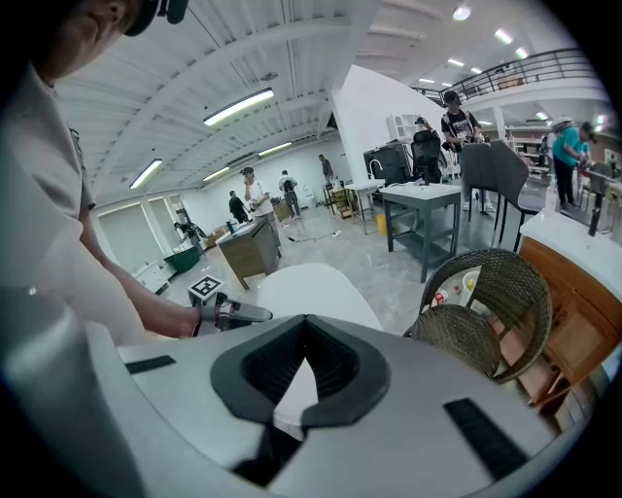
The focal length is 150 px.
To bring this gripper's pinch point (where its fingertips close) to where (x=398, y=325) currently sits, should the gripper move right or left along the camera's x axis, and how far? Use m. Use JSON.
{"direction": "right", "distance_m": 0.667}

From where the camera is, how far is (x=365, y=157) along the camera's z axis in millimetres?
2591

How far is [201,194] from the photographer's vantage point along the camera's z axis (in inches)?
195.62

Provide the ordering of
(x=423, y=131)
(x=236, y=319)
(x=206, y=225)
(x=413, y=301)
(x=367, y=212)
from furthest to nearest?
1. (x=206, y=225)
2. (x=367, y=212)
3. (x=423, y=131)
4. (x=413, y=301)
5. (x=236, y=319)

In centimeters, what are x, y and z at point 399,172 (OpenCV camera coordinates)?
(148.3, -118.4, 203.0)

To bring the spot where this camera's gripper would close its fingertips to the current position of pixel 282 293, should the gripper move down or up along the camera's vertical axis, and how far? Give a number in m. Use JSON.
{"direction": "down", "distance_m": 0.070}

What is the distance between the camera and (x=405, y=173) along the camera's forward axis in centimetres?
198.6

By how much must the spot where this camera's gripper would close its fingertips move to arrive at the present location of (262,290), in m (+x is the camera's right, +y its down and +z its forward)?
(-0.121, 0.073, 0.284)

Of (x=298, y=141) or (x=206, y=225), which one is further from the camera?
(x=206, y=225)

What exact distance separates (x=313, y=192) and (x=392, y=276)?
15.315 feet

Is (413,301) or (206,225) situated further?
(206,225)

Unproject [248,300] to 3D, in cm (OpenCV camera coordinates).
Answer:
(-77.0, 69.7, 173.3)

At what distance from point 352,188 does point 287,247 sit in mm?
1631

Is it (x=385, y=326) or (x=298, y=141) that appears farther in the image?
(x=298, y=141)

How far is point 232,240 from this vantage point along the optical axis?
1.649 metres

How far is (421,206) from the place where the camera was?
2.968 feet

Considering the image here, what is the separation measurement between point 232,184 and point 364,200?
189.45 inches

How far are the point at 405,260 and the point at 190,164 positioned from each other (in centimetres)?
578.4

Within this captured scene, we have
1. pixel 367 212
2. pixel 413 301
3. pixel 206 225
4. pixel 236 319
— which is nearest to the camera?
pixel 236 319

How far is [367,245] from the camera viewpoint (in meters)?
2.040

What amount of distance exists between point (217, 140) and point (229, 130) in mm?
487

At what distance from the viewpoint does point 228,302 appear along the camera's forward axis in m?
0.278

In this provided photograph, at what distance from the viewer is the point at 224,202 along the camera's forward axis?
5.167 metres

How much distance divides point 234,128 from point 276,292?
4.170m

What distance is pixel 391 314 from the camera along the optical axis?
1003 mm

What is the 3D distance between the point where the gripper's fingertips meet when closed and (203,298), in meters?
0.261

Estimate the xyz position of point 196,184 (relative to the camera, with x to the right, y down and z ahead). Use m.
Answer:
(-4.459, -2.431, 4.781)
